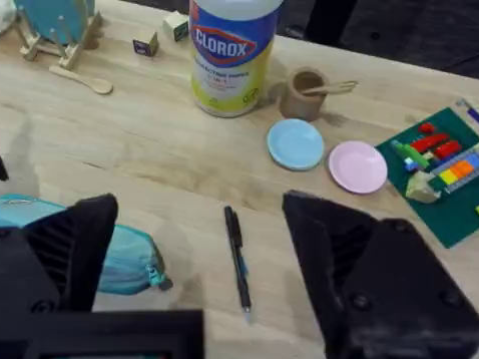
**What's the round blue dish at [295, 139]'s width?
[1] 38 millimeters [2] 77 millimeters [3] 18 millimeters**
[2]

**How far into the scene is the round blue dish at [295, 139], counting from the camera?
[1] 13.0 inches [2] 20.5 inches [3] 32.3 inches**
[2]

